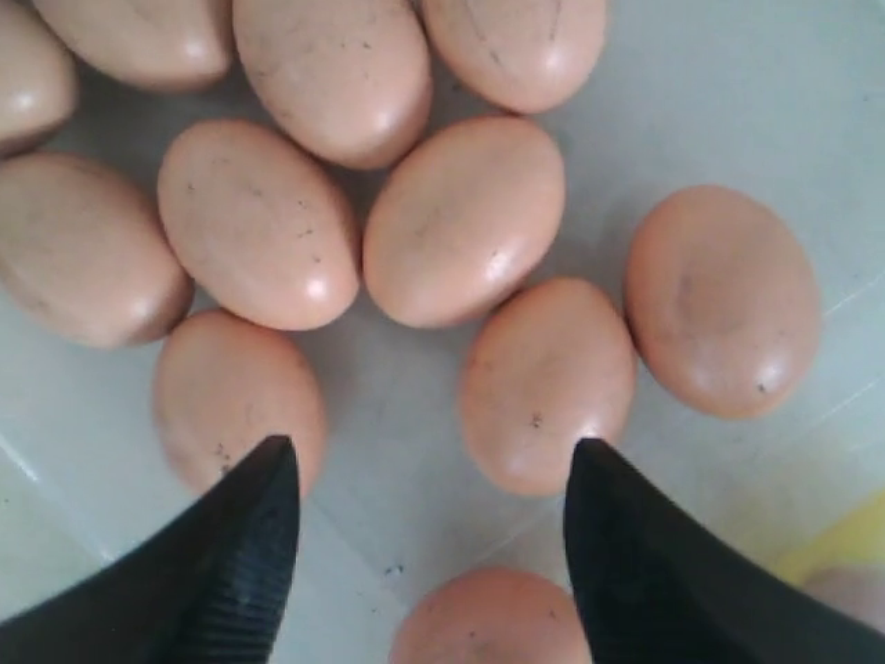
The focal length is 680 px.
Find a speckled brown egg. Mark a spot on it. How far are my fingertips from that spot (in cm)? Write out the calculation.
Where the fingertips would meet: at (437, 486), depth ≈ 12.0 cm
Speckled brown egg: at (235, 383), depth ≈ 16.3 cm
Ahead = object depth - fingertip depth = 16.3 - 12.0 = 4.3 cm
Right of the fingertips ≈ -4.8 cm
Down from the fingertips ≈ -1.3 cm
Distance = √(ahead² + right² + down²) = √(4.3² + (-4.8)² + (-1.3)²) = 6.6 cm
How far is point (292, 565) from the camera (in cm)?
11.5
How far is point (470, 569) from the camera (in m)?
0.21
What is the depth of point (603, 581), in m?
0.10
